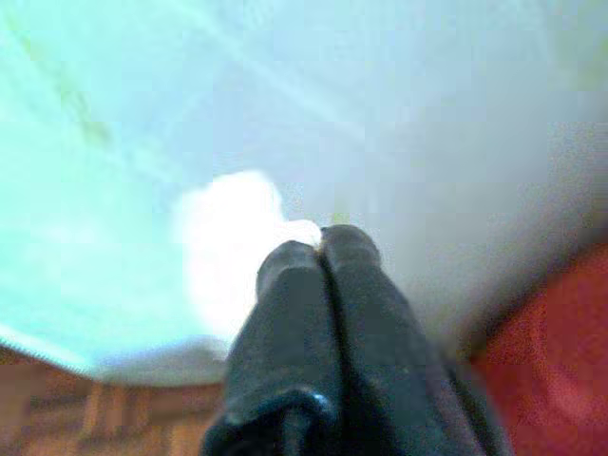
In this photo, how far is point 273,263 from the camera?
0.08 m

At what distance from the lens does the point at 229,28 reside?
204 mm

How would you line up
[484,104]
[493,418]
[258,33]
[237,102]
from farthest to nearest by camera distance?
[484,104], [237,102], [258,33], [493,418]

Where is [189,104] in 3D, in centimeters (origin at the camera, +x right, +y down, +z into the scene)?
(-7.2, -7.6, 24.2)

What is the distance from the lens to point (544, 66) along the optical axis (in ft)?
0.88

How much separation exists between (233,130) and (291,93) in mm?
48

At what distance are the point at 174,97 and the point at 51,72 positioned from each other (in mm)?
64

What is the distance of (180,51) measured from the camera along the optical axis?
21.1 cm

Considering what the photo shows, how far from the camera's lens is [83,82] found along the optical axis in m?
0.22

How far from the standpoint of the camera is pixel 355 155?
0.31 m

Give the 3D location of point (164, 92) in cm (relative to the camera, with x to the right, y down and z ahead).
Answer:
(-8.4, -8.0, 23.2)

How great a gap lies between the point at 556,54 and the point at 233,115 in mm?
224

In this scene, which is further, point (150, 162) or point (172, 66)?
point (150, 162)

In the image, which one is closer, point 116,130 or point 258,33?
point 258,33

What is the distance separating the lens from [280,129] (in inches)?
10.68

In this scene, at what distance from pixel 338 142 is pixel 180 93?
11.9cm

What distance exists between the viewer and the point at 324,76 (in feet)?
0.80
